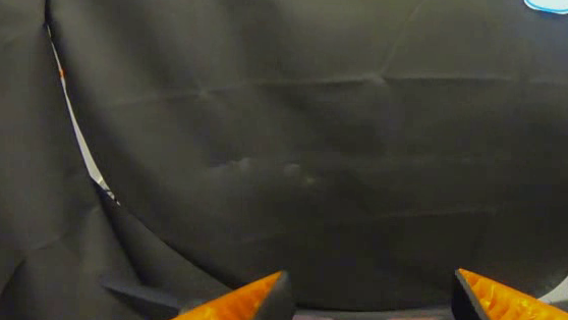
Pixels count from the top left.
Need the closer of pixel <547, 110> and pixel <551, 266> to the camera. Answer: Pixel <547, 110>
What's the z-distance of pixel <231, 176> from the camera? Answer: 66.1 cm
distance from camera to pixel <545, 58>? Answer: 48.7 cm
pixel <450, 178> further than 150 cm from cam Answer: Nope
depth of pixel <366, 170> Answer: 66.7 cm
What's the range from the camera to pixel <217, 197>? Answer: 67.7 cm
